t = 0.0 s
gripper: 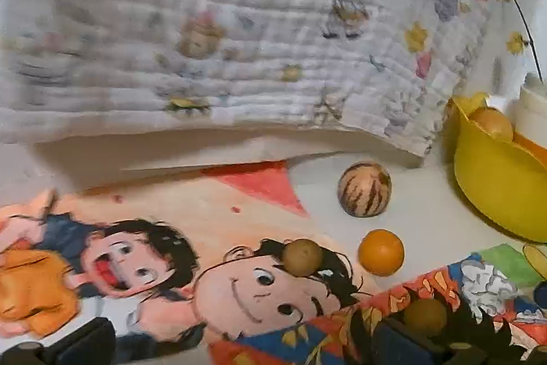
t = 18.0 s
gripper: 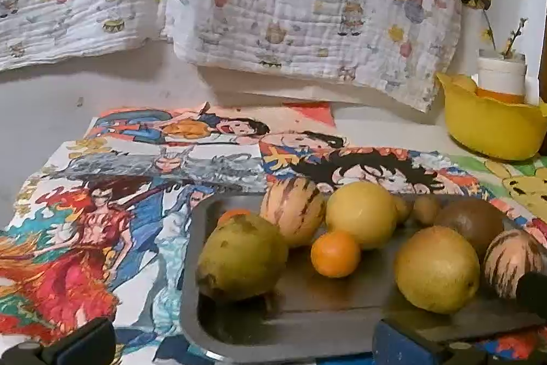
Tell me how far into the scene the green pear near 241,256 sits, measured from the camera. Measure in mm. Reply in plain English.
Depth: 231 mm.
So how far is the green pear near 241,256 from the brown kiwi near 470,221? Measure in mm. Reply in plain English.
About 189 mm apart.
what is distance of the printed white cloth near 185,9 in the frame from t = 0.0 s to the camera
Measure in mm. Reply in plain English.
I'd estimate 220 mm.
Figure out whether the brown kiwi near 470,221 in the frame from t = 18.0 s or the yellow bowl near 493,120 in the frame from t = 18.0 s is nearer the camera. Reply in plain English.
The brown kiwi.
